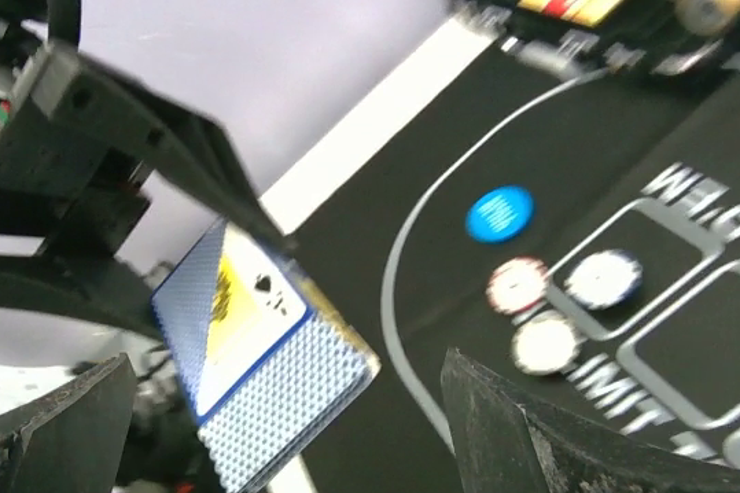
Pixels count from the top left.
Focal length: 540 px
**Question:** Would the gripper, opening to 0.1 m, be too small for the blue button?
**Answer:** no

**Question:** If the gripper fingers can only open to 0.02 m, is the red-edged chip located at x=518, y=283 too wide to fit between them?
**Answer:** yes

